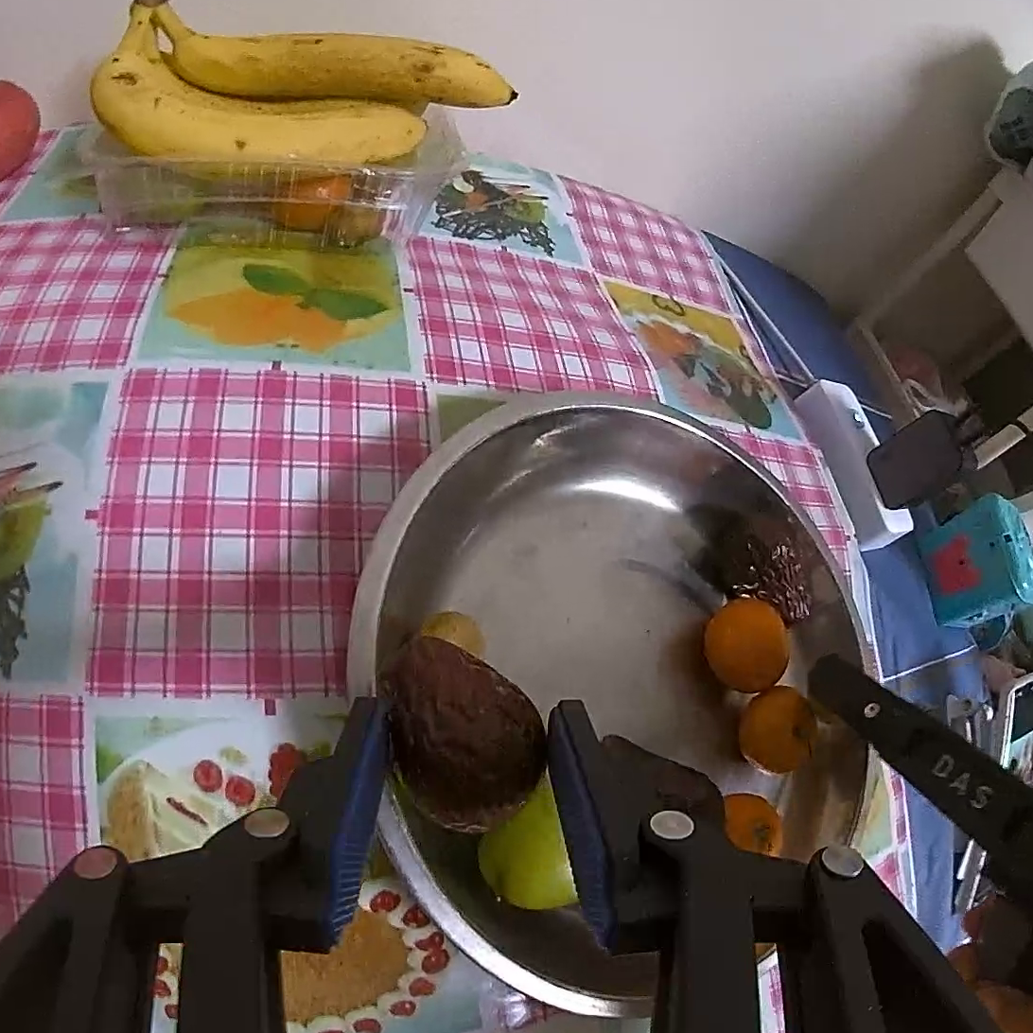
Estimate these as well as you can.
Input: Towing the dark brown avocado and the dark scaly fruit at pixel x=760, y=553 away from the lens together, is the dark scaly fruit at pixel x=760, y=553 the trailing one?
Output: no
Input: To guide a person at the camera from the dark scaly fruit at pixel x=760, y=553 to the dark brown avocado, do I say go right or left?
Output: left
Input: If the image were rotated 180 degrees, which side of the dark scaly fruit at pixel x=760, y=553 would the green apple be on, left or right?
Output: right
Input: Is the sign of range_to(the green apple) minus range_to(the dark scaly fruit at pixel x=760, y=553) negative or positive?
Output: negative
